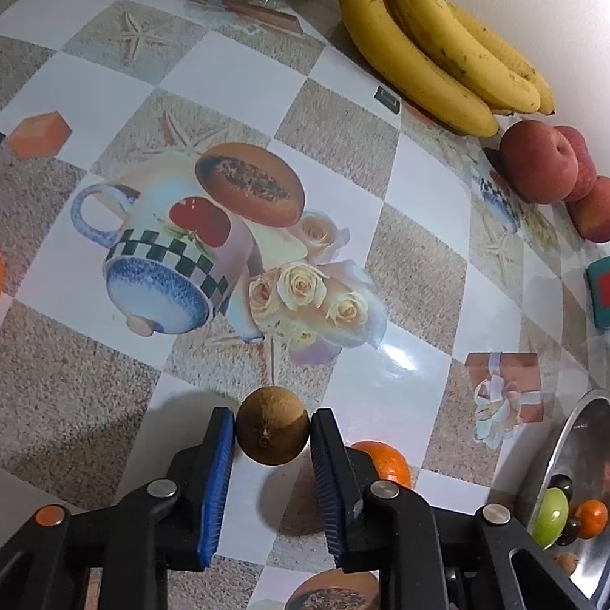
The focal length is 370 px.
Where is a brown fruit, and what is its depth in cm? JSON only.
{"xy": [273, 417], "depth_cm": 11.3}
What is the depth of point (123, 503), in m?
0.068
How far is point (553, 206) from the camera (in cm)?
28.5
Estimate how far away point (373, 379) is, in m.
0.164
